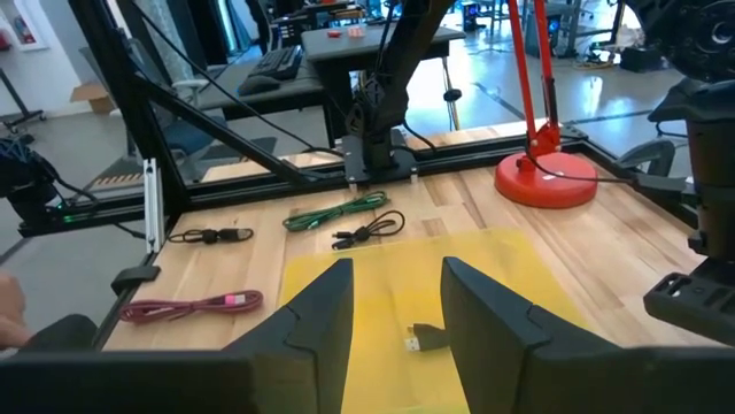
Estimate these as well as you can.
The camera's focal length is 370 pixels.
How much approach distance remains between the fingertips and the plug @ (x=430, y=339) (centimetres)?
20.0 cm
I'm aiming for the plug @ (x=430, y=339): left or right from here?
right
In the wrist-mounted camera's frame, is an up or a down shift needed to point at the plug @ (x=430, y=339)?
down
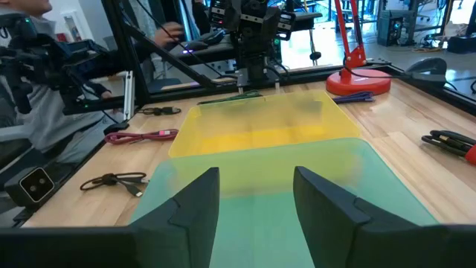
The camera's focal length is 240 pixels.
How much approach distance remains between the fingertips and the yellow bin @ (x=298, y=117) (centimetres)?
35.1 cm
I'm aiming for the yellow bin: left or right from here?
right
